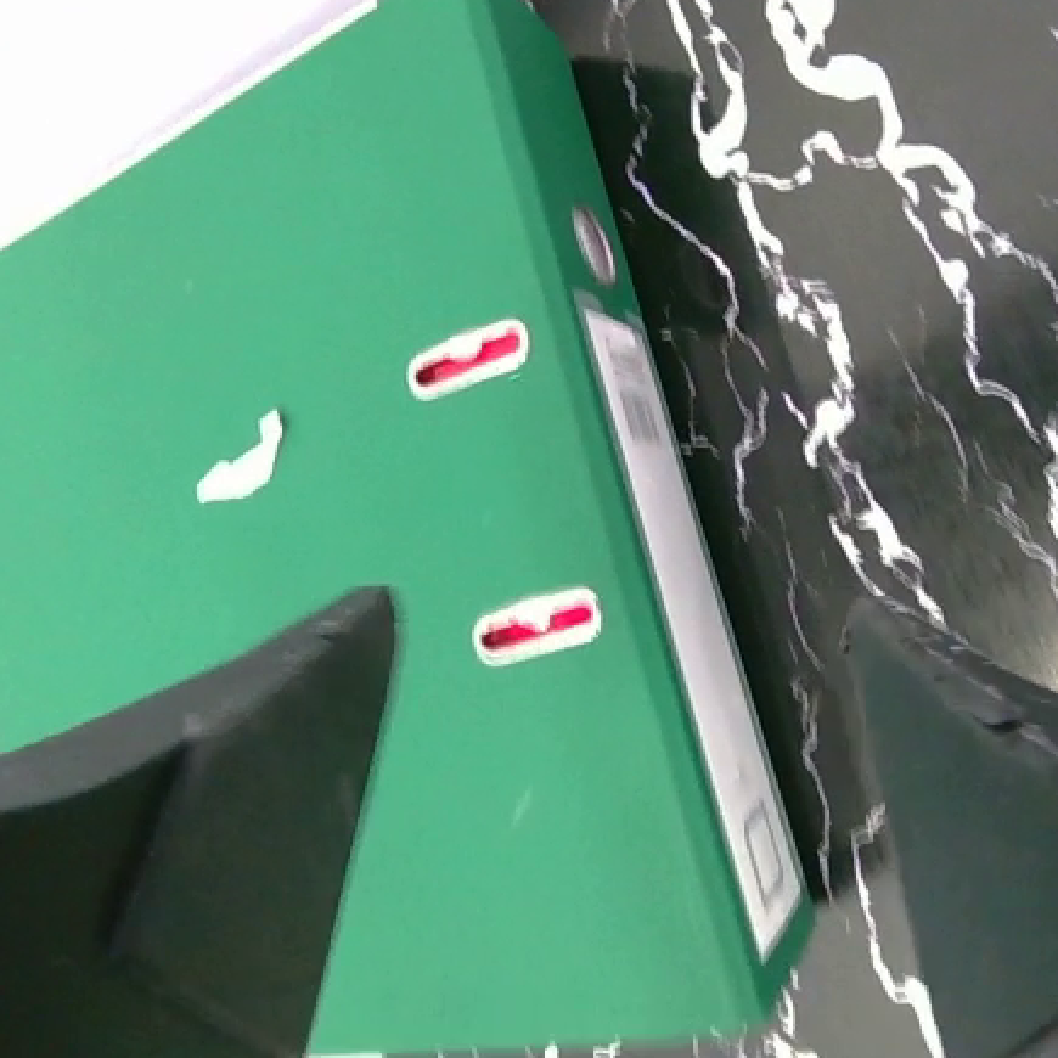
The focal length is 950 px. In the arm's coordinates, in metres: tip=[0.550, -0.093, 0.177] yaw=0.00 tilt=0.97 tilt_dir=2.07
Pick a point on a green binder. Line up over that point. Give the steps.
Green binder: pixel (327, 351)
Spot straight below the gripper: (938, 531)
Offset right in the image: about -0.164 m
Offset up in the image: about 0.052 m
Image right, in the arm's axes = (cos(yaw), sin(yaw)) = (cos(0.00), sin(0.00)) = (1.000, 0.000)
Image up, in the arm's axes = (-sin(yaw), cos(yaw)) = (0.000, 1.000)
Move = offset right * image right + offset up * image up = -0.164 * (1.000, 0.000) + 0.052 * (0.000, 1.000) = (-0.164, 0.052) m
New position = tip + move = (0.550, -0.093) + (-0.164, 0.052) = (0.386, -0.041) m
Distance to move = sqrt((-0.164)^2 + 0.052^2) = 0.172 m
Lined up already (within 0.02 m)? 0.172 >= 0.02, so no
